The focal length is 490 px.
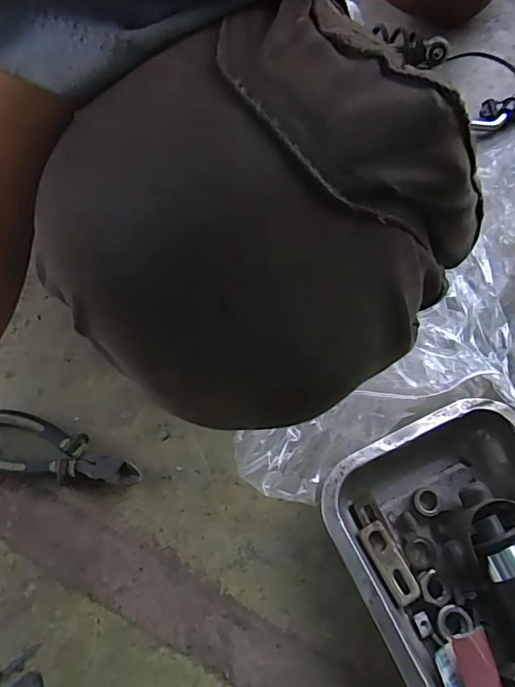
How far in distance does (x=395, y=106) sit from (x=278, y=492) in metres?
0.36

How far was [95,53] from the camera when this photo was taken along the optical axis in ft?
0.40

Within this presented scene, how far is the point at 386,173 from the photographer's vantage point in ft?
0.34

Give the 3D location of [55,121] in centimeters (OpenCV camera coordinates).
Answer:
(-5.7, -6.3, 14.1)

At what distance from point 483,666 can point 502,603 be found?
4.5cm

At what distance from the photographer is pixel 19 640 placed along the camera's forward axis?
38.4 centimetres

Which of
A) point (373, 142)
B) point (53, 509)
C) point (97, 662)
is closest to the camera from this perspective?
point (373, 142)

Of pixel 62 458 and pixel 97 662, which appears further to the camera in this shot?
pixel 62 458

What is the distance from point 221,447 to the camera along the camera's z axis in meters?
0.44

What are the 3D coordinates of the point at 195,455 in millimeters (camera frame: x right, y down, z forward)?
(-54, 98, 436)

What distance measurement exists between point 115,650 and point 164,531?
0.287 ft

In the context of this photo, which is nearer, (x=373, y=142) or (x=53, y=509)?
(x=373, y=142)

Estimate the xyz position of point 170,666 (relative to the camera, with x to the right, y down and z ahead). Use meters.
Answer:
(-0.063, 0.239, 0.373)

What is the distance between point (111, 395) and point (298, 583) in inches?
8.94

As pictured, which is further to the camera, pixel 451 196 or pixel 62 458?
pixel 62 458

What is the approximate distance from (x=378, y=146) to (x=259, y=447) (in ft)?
1.11

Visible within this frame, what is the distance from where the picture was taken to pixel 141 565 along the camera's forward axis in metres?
0.40

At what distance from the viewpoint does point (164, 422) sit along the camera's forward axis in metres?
0.45

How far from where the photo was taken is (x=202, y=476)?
430mm

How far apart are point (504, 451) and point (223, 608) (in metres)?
0.26

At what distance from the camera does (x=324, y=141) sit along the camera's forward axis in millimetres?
101

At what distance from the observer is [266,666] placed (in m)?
0.38

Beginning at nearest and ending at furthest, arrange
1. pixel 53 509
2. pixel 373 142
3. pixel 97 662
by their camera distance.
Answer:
pixel 373 142 < pixel 97 662 < pixel 53 509
